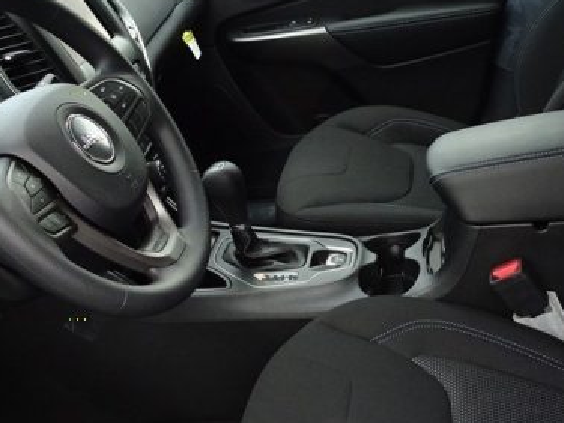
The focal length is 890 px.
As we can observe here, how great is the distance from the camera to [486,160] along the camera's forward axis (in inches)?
48.0

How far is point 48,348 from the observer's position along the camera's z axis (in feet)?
4.90

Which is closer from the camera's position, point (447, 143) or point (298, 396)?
point (298, 396)

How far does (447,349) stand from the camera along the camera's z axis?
3.67 feet

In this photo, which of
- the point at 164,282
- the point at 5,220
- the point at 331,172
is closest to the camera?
the point at 5,220

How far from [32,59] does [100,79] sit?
16 cm

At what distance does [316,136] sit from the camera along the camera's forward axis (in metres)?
1.85

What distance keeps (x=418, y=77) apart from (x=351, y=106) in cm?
19

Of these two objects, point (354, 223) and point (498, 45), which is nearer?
point (354, 223)

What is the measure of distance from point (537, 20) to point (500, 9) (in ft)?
0.95

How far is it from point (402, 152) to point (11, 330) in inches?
32.1

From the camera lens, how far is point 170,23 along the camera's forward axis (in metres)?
1.96

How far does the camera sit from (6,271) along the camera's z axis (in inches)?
44.4

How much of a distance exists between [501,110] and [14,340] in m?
1.26

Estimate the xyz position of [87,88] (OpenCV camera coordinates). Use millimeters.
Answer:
(-259, -166, 1241)

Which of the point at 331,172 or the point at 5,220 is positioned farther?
the point at 331,172

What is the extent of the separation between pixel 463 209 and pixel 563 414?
1.10 ft

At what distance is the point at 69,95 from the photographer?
1.13m

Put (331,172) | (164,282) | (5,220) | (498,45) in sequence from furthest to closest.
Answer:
(498,45) > (331,172) > (164,282) > (5,220)

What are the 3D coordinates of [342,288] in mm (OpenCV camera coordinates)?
(98, 124, 1430)

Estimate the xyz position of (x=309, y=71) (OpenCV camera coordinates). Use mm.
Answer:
(71, -352, 2262)

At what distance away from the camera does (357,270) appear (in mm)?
1454

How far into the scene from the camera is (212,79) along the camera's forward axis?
2.28 meters
